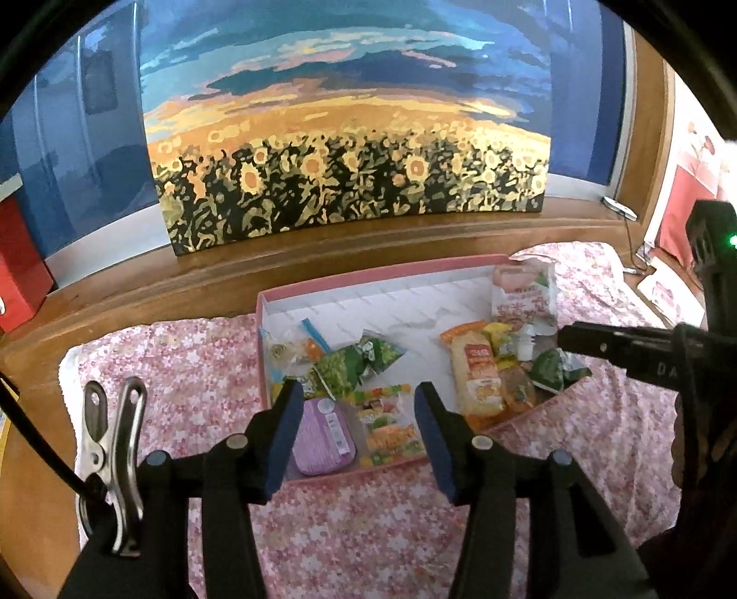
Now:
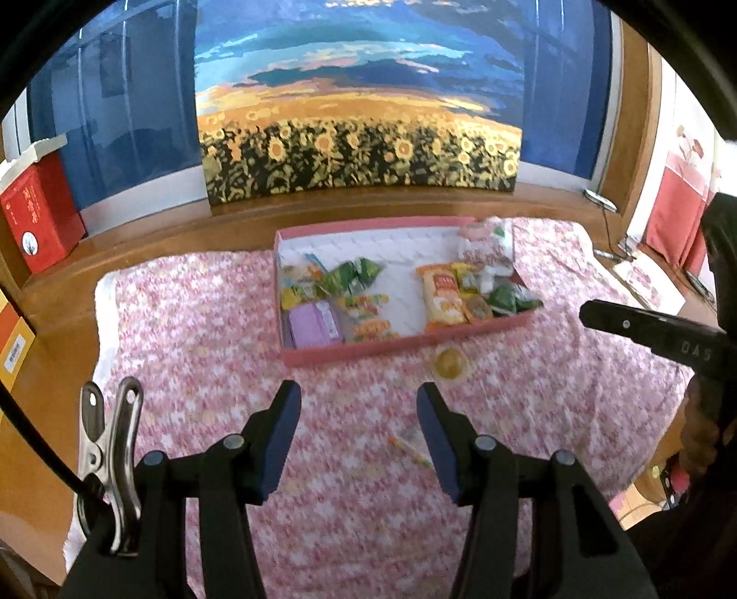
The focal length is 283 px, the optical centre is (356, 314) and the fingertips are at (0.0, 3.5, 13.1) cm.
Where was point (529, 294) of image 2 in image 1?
[576, 361]
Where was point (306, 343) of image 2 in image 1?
[309, 464]
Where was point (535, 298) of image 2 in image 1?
[583, 366]
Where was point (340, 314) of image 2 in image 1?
[350, 418]
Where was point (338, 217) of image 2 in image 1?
[338, 268]
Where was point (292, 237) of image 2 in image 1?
[280, 298]
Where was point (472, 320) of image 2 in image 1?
[513, 406]
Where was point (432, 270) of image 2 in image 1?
[462, 336]
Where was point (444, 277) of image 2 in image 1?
[477, 348]
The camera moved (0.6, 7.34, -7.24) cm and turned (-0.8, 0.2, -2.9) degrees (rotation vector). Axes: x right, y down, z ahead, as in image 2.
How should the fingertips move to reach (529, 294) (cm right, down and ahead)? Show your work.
In image 1: (576, 361)
Lens distortion: too large to triangulate
Estimated depth ≈ 27.5 cm
Right of the camera ≈ 19.5 cm
Down from the camera ≈ -2.2 cm
Offset = (right, down, depth) - fingertips = (19.5, -2.2, 27.5) - (0.0, 3.5, 13.1) = (19.5, -5.7, 14.4) cm
Between the fingers? no
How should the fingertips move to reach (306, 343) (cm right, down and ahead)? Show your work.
In image 1: (309, 464)
Lens distortion: too large to triangulate
Estimated depth ≈ 24.9 cm
Right of the camera ≈ -4.5 cm
Down from the camera ≈ 2.7 cm
Offset = (right, down, depth) - fingertips = (-4.5, 2.7, 24.9) - (0.0, 3.5, 13.1) = (-4.5, -0.8, 11.8) cm
Between the fingers? no
